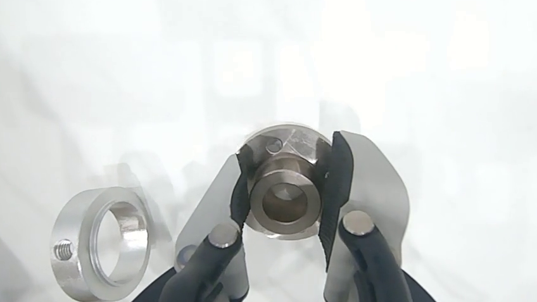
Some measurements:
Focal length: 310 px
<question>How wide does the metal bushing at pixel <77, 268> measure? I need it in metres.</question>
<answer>~0.044 metres</answer>
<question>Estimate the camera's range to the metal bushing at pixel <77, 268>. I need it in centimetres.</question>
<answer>~11.1 centimetres</answer>
